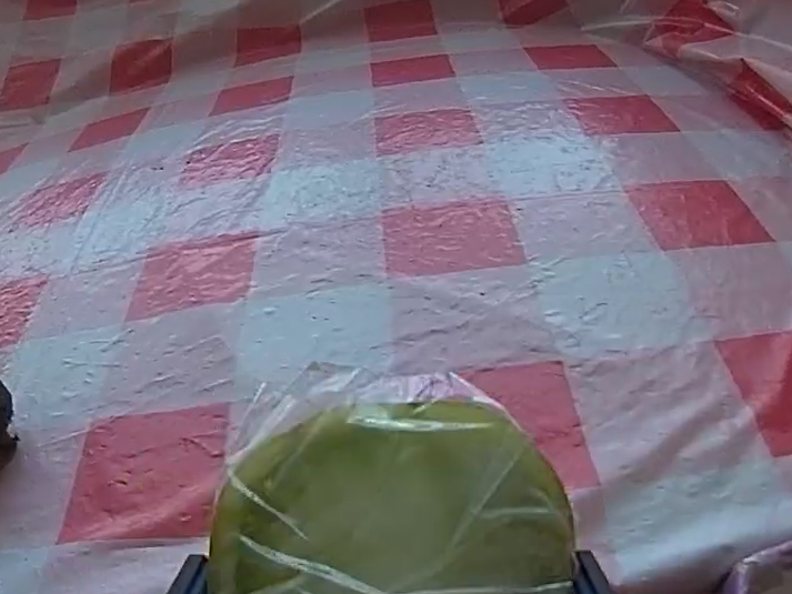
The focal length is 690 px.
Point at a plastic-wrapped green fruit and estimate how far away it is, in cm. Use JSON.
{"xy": [392, 552], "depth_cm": 10.3}
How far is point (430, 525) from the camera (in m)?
0.105
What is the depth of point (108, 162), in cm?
41.1
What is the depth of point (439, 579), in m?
0.102
